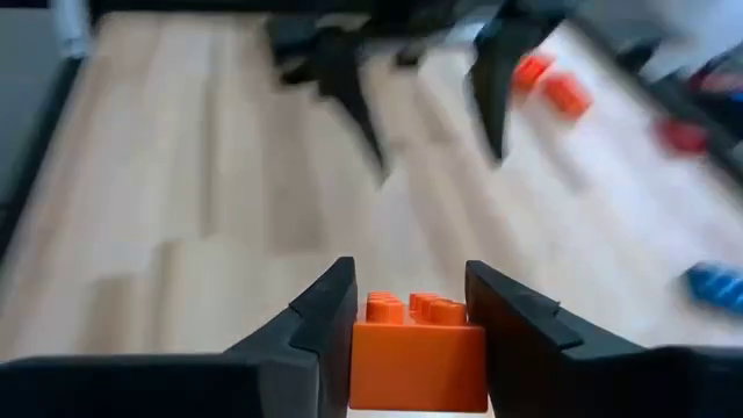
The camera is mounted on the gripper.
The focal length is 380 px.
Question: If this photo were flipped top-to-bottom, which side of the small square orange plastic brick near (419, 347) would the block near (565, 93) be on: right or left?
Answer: right

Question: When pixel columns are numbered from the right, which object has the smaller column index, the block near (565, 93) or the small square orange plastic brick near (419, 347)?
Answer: the block

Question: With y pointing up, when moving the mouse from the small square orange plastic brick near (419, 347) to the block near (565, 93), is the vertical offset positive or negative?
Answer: positive

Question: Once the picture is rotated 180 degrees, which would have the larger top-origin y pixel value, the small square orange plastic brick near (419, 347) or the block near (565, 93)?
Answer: the block

